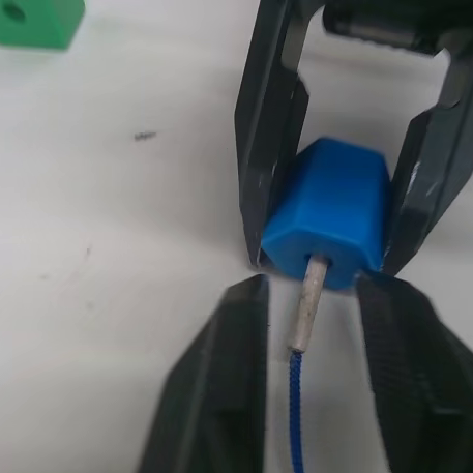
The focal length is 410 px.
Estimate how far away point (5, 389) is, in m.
0.098
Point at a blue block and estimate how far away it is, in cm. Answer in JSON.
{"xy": [331, 209], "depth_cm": 9.8}
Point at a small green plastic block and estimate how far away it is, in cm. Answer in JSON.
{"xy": [19, 23], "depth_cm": 15.1}
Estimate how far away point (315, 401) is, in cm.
9.9
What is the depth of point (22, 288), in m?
0.111
